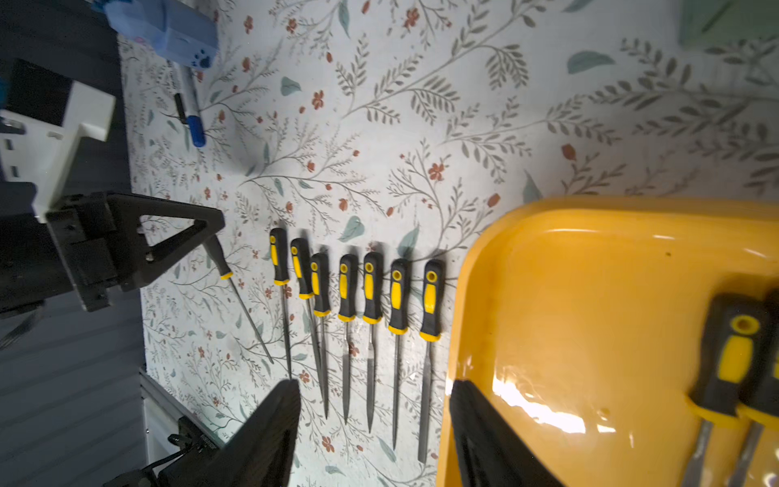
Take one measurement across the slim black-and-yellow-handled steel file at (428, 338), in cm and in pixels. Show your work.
Real size ~ 17.8 cm
Edges: (421, 462), (434, 259)
Size in the image = sqrt((434 - 421)**2 + (462 - 259)**2) = 203 px
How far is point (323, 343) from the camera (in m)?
0.296
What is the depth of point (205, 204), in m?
0.408
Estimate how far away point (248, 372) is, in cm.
38.7
